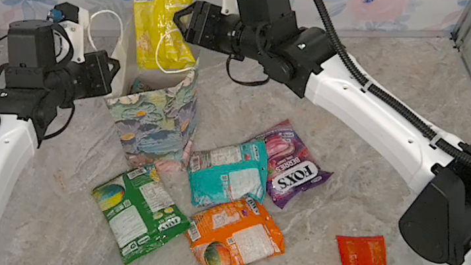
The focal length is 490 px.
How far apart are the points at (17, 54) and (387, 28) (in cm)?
96.8
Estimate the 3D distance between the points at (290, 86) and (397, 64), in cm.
64.6
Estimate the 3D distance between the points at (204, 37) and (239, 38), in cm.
5.8
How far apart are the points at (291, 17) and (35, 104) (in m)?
0.344
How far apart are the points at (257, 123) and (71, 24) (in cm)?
49.0
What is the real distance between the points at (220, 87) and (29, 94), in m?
0.585
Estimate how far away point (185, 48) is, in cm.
82.2
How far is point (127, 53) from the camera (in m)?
0.901
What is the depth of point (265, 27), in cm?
63.9
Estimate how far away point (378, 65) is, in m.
1.176
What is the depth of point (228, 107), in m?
1.094
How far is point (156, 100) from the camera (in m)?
0.800
